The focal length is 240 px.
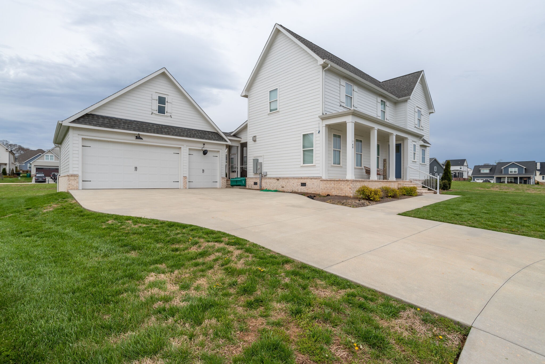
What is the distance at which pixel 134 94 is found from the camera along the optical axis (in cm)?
1430

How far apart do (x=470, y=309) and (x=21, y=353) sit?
3855 mm

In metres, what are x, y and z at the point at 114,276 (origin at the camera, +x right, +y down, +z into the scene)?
(-1.94, 1.16, 2.96)

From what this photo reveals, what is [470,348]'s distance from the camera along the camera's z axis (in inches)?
74.5

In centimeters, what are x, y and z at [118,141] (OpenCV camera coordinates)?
(-857, -226, 1348)

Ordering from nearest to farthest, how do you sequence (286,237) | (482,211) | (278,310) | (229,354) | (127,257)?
(229,354) → (278,310) → (127,257) → (286,237) → (482,211)

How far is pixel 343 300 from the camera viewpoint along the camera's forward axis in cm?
255

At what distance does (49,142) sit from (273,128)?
92163 millimetres

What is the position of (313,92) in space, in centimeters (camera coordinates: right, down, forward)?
(225, -499, 1342)

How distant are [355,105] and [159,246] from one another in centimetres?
1437

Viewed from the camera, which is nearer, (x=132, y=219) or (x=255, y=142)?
(x=132, y=219)

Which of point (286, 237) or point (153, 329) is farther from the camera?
point (286, 237)

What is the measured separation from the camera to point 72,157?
39.7 ft

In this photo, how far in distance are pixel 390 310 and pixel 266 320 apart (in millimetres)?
1234

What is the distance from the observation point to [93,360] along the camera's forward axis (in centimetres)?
168

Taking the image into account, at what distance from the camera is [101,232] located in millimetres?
4723

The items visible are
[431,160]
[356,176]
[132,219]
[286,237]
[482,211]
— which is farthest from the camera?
[431,160]

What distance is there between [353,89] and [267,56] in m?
6.14

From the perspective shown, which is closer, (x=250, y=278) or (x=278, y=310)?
(x=278, y=310)

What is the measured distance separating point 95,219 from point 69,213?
1.56 m

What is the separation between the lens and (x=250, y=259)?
141 inches

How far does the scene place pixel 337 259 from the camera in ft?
12.1

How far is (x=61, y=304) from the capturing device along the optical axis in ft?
7.66
